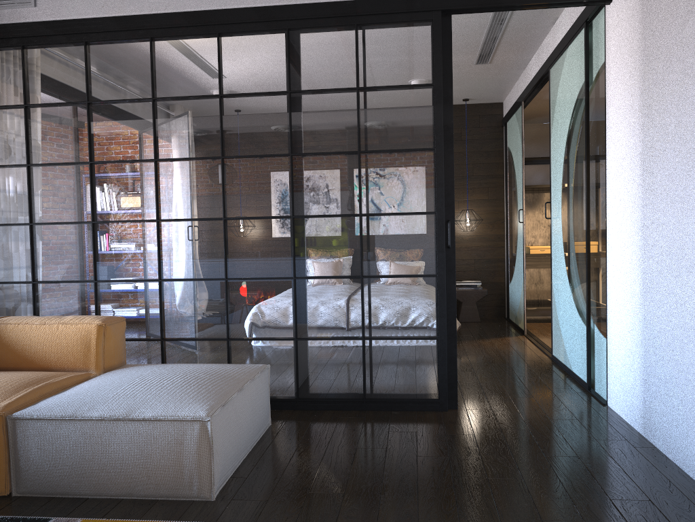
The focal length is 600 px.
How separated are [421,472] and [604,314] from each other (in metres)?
1.79

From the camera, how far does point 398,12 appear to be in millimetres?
3535

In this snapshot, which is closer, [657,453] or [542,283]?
[657,453]

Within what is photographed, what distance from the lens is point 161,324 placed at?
379cm

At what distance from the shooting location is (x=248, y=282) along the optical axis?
3.72 meters

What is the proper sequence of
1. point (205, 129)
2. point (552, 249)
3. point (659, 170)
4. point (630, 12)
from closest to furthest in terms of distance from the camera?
point (659, 170) < point (630, 12) < point (205, 129) < point (552, 249)

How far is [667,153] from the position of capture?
274cm

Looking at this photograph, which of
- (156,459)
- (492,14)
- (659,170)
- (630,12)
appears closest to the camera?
(156,459)

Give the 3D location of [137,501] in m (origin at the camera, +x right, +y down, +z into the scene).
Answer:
(-0.85, 0.96, 2.44)

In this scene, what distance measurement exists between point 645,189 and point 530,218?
15.4 ft

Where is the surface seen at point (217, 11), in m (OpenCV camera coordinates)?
(-0.79, -1.54, 3.65)

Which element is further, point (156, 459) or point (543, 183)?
point (543, 183)

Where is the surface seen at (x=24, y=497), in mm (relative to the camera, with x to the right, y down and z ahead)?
(-1345, 969, 2508)

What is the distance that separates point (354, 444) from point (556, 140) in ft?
9.99

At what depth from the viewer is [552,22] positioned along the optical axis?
4779 mm

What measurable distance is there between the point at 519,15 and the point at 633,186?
82.4 inches

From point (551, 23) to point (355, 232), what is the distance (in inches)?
103

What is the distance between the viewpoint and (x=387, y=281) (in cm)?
363

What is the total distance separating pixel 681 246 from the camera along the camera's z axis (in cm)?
262

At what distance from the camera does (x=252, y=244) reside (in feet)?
12.2

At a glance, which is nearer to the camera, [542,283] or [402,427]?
[402,427]

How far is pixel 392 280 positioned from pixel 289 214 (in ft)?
2.45

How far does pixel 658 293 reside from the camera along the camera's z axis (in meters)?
2.87
